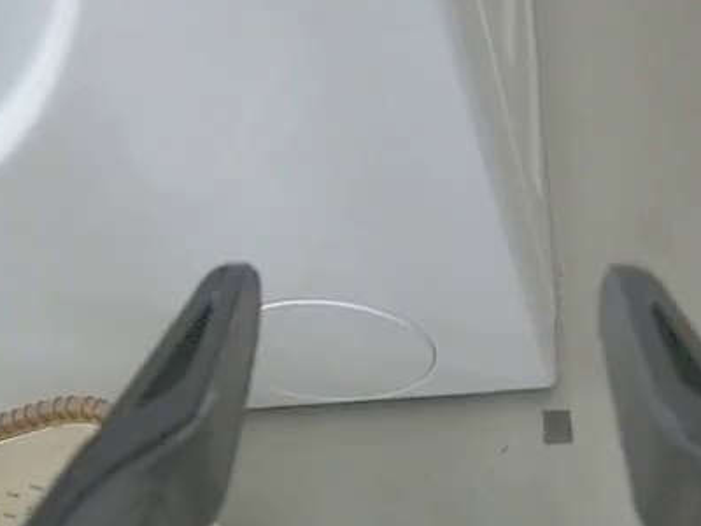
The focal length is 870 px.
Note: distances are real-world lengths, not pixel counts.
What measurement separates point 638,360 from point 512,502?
40.5 cm

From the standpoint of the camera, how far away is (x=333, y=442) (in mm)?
527

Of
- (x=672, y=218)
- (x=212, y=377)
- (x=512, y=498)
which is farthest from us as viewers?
(x=672, y=218)

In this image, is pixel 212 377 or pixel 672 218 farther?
pixel 672 218

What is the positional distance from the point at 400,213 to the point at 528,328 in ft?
0.365

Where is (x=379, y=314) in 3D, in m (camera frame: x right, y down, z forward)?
(0.014, 0.024, 0.415)

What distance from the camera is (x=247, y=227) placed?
1.195ft

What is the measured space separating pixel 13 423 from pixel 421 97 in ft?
0.822

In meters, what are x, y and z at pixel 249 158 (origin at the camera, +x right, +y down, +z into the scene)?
(-0.039, -0.040, 0.329)

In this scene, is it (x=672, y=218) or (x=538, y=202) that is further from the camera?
(x=672, y=218)

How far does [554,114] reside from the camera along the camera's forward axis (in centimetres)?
63.1

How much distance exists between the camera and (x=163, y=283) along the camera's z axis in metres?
0.409

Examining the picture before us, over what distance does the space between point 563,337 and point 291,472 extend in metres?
0.185

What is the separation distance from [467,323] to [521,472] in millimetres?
116

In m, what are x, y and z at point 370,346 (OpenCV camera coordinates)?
(0.010, 0.042, 0.444)

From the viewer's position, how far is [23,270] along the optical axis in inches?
16.05

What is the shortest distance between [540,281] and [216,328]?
1.111 feet

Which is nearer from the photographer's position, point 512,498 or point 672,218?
point 512,498

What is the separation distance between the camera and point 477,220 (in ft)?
1.140

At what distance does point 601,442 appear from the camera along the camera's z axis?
48.0 cm

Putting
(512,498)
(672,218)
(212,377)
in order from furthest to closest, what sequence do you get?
1. (672,218)
2. (512,498)
3. (212,377)

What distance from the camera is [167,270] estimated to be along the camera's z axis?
1.307 ft

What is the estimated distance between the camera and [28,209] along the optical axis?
36.8 centimetres
